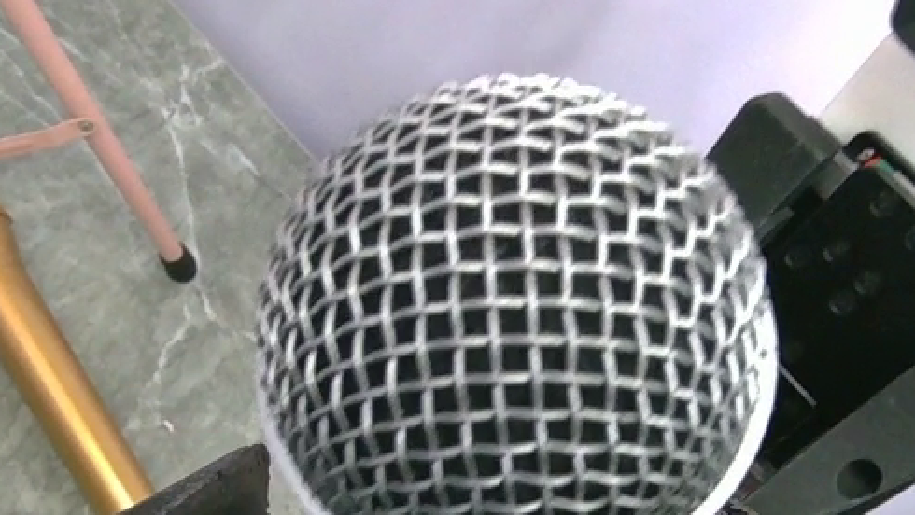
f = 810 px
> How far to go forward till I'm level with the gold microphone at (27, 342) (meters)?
Approximately 0.196m
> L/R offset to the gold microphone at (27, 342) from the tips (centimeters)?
23.9cm left
